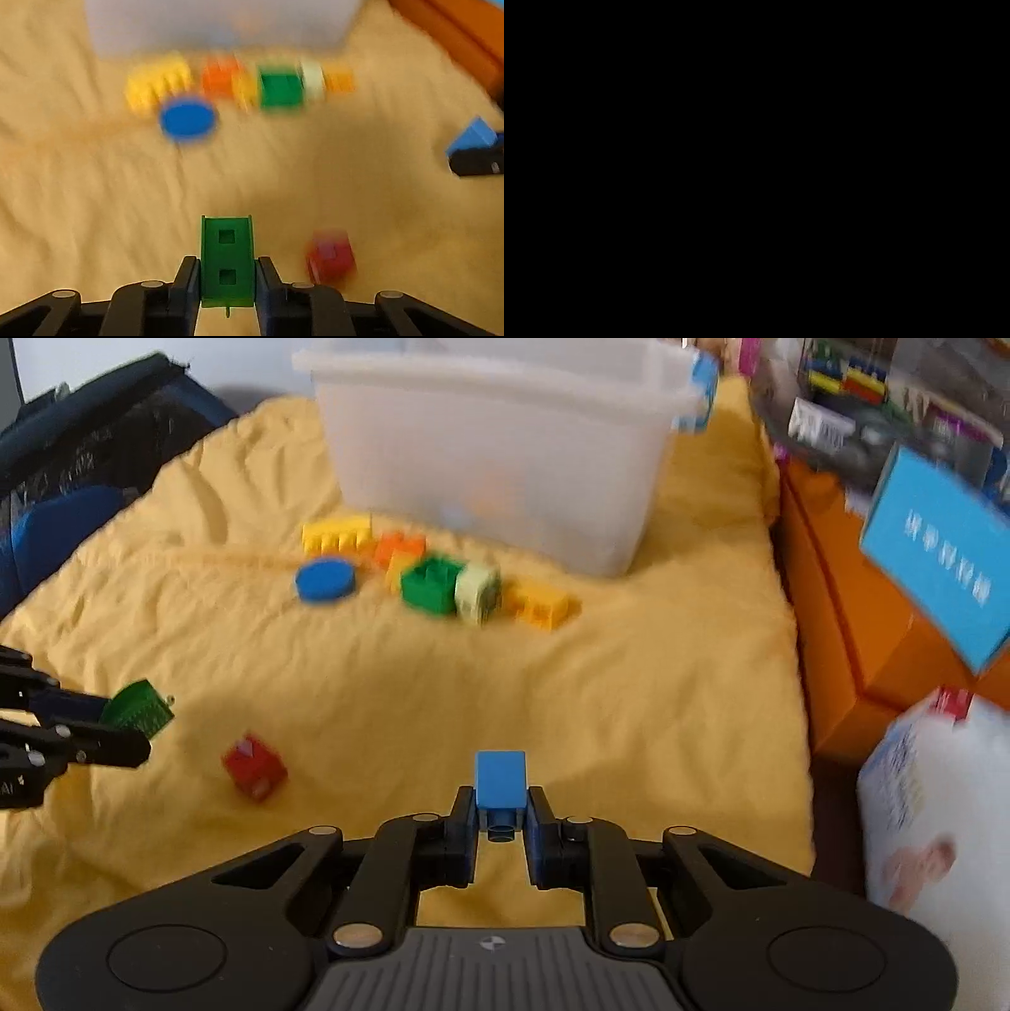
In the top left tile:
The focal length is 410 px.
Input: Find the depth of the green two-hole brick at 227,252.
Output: 15.1 centimeters.
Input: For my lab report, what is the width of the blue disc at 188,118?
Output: 4.1 centimeters.
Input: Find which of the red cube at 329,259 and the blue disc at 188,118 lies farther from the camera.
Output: The blue disc.
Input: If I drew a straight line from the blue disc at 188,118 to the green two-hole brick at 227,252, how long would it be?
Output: 14.4 centimeters.
